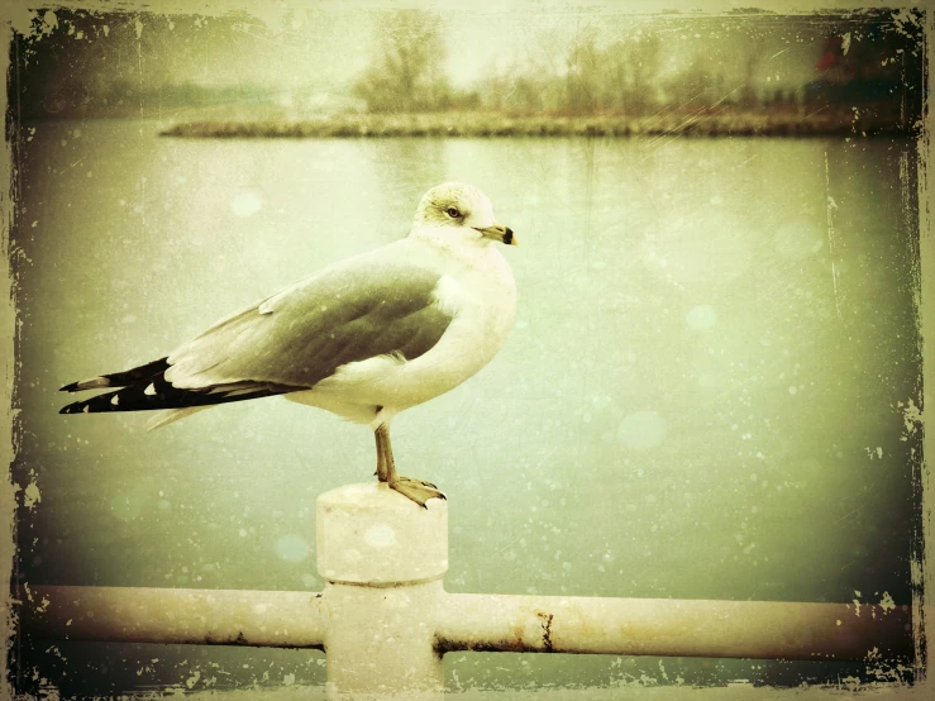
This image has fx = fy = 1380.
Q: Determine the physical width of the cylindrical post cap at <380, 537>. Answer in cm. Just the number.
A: 12
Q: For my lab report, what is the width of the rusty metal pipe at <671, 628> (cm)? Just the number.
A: 5
